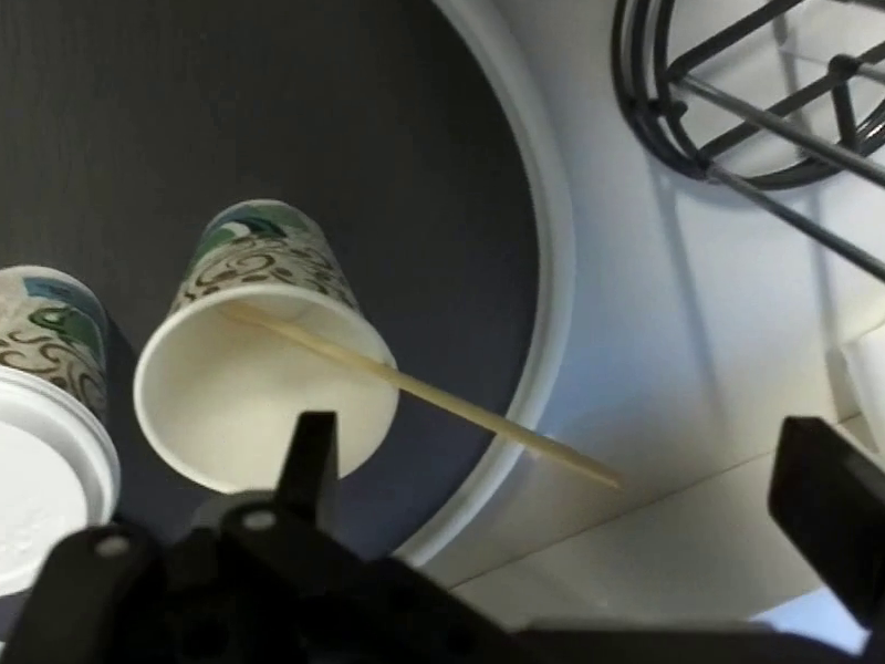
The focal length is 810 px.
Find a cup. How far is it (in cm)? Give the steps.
Pixel: (230, 382)
Endpoints: (139, 425), (356, 302)
Apparent size = √((356 − 139)² + (425 − 302)²) = 249 px
True size ≈ 8.4 cm
Distance from the camera = focal length × true size / apparent size = 810 × 8.4 / 249 = 27.3 cm
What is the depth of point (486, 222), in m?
0.386
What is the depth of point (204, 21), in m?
0.318
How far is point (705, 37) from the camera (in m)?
0.373
